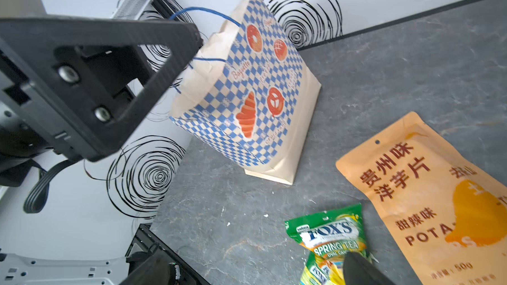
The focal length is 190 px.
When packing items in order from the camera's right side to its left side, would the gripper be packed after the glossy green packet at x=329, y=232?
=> Yes
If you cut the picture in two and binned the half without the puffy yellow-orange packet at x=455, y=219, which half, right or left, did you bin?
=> Left
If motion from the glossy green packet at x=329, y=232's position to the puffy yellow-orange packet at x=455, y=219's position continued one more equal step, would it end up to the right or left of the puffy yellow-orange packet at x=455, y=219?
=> Right
